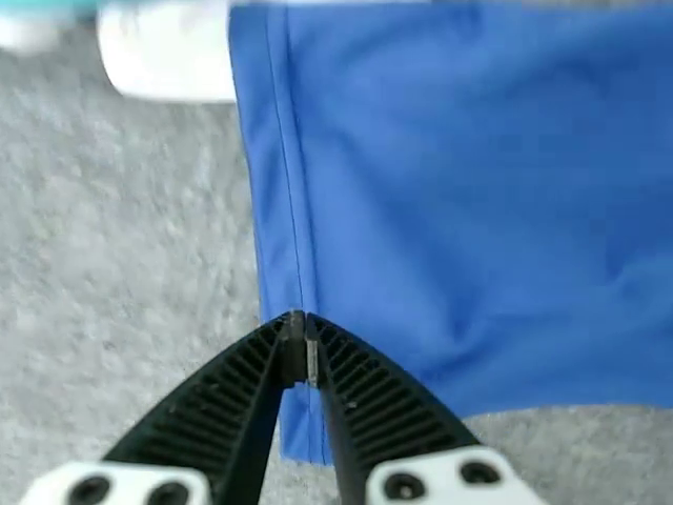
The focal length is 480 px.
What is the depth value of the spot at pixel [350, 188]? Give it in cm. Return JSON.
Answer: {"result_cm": 17.0}
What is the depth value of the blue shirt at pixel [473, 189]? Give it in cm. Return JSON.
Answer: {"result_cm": 16.8}
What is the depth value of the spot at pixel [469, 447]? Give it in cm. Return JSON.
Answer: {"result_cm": 8.0}
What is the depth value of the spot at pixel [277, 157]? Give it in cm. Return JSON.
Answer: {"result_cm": 16.6}
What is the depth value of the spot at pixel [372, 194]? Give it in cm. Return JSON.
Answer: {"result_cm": 17.0}
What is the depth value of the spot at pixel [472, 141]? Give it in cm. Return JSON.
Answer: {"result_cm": 16.3}
